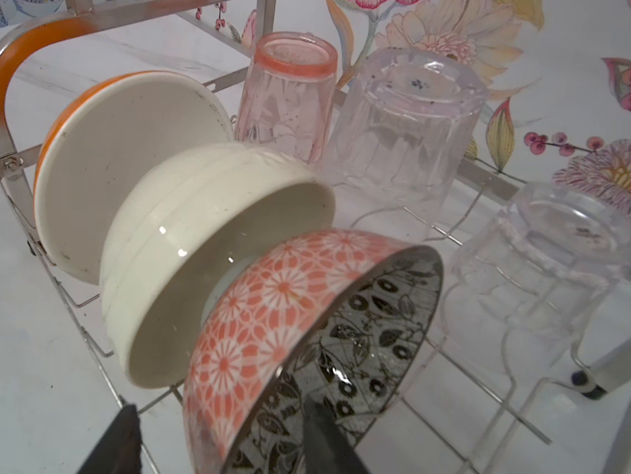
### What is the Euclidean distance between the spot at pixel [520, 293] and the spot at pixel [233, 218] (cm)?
13.2 cm

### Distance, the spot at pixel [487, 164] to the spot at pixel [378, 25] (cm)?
18.5 cm

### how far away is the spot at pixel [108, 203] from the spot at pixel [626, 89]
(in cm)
40.4 cm

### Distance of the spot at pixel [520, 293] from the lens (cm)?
19.1 cm

